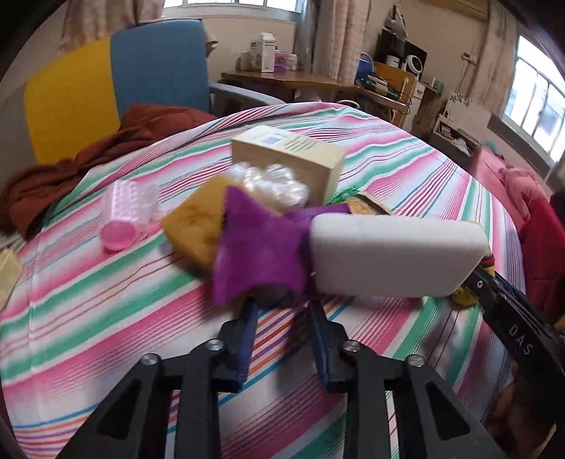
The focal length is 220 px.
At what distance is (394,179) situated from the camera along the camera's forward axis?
9.77 inches

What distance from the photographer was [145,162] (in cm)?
22.8

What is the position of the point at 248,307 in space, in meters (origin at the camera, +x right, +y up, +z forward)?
(-0.017, -0.031, 0.107)

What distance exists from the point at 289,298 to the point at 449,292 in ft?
0.337

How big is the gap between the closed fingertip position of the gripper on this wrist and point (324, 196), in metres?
0.092

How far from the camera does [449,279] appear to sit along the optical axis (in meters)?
0.092

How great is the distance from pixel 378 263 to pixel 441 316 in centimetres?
9.3

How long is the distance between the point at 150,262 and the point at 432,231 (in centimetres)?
17.8

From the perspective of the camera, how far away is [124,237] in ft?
0.453

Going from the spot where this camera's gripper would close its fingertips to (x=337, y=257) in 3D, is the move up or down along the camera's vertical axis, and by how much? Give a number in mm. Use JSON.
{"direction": "up", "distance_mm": 30}

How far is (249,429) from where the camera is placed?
0.079 m

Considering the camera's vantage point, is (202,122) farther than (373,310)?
Yes

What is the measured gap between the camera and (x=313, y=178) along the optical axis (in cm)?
16.3

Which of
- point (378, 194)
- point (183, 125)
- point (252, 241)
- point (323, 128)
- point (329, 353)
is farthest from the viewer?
point (183, 125)

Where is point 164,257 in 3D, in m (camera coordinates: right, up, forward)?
(-0.087, -0.008, 0.145)

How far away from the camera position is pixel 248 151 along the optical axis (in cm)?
17.4

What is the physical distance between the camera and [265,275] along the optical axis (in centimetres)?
9.5

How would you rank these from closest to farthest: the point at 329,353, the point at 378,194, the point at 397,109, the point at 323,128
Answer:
the point at 329,353 < the point at 378,194 < the point at 323,128 < the point at 397,109

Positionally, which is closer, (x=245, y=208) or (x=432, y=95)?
(x=245, y=208)

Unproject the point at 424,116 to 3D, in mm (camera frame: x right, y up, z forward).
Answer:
(1567, 1423, 1654)

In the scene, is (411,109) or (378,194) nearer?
(378,194)

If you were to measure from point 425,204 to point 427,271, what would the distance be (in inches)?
7.11

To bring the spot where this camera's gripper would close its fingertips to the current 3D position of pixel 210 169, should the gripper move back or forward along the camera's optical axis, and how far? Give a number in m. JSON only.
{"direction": "forward", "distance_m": 0.093}

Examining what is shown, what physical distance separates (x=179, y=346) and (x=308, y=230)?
0.318 ft

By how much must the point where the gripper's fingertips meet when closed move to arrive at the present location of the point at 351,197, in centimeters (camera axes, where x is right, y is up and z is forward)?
(6.1, 7.7, 4.5)

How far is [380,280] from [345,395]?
0.218 ft

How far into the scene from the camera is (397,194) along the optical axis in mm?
225
